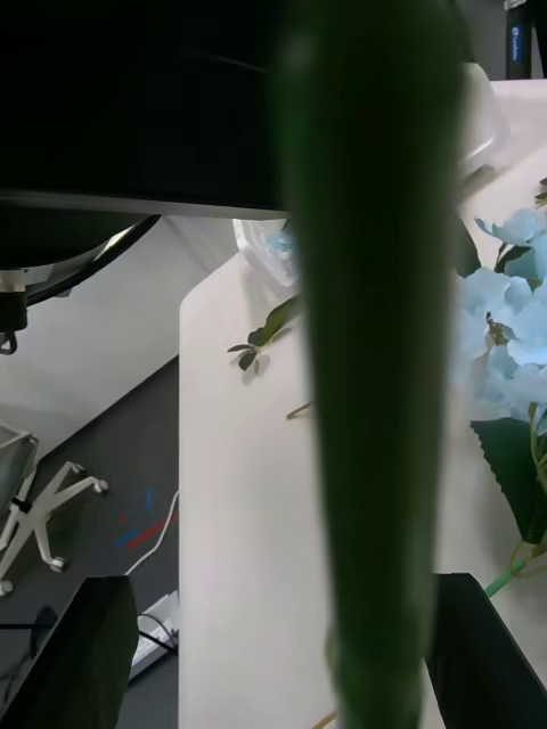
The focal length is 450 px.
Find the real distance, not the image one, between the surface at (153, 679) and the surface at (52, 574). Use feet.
~3.1 feet
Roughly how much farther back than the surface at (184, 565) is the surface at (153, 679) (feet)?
~2.8 feet
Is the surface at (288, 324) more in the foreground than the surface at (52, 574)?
yep
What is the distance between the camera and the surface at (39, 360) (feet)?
~8.4 feet
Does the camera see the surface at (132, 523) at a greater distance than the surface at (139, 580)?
yep
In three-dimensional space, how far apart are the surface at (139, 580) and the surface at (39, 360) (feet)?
~4.9 feet
